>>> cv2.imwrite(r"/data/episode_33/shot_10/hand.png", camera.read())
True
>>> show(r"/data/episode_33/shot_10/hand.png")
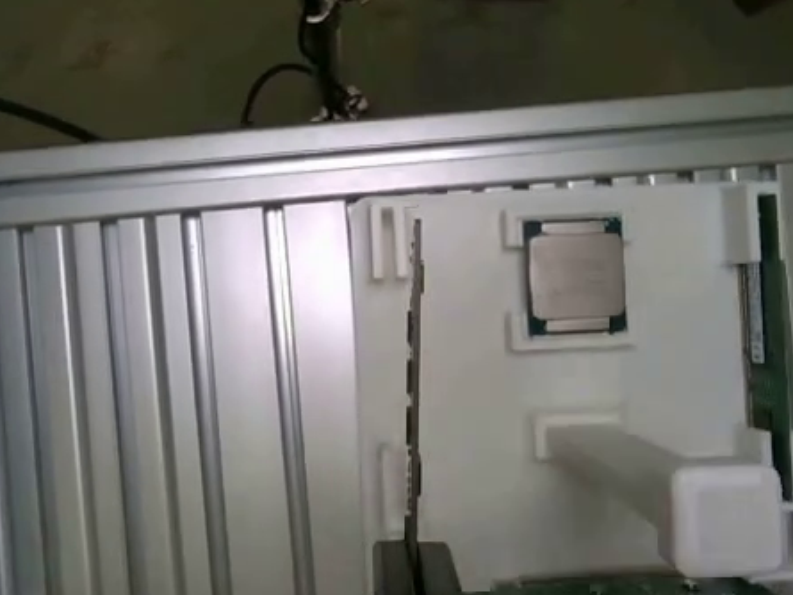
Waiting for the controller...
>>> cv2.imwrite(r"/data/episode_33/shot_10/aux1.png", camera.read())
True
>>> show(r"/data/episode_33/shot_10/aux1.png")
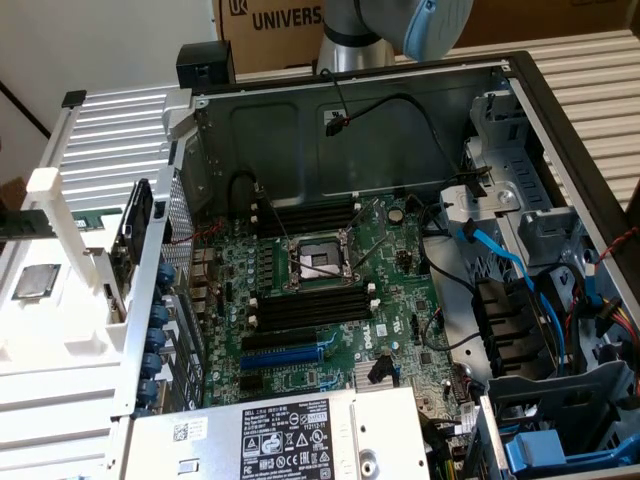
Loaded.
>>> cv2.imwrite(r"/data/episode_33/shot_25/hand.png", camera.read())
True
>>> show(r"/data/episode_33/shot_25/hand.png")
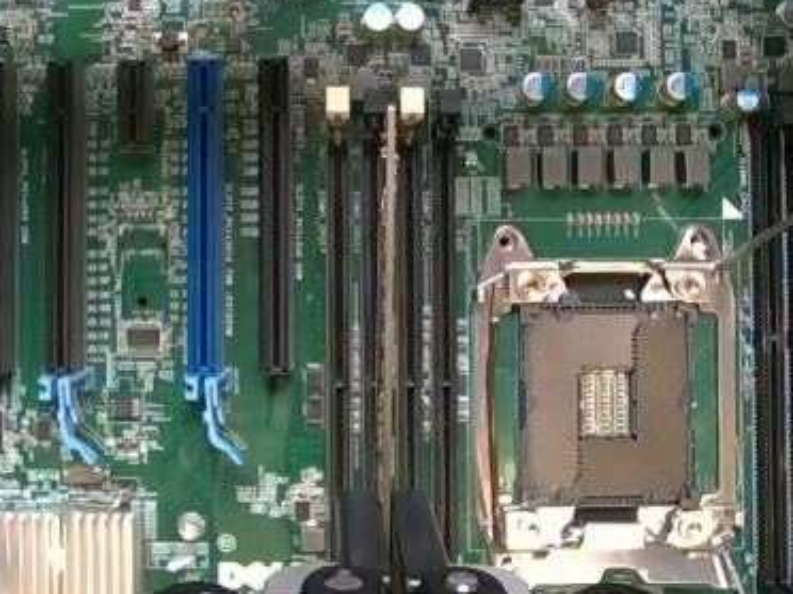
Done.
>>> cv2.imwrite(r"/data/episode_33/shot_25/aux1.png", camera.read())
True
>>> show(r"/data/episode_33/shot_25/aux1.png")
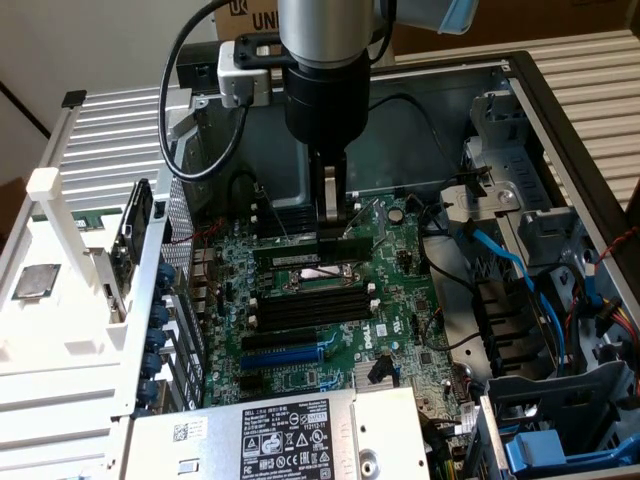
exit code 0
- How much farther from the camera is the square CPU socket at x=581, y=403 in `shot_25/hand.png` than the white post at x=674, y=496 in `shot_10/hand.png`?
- 5.8 centimetres
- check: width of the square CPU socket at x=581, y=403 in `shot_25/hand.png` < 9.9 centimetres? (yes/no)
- yes
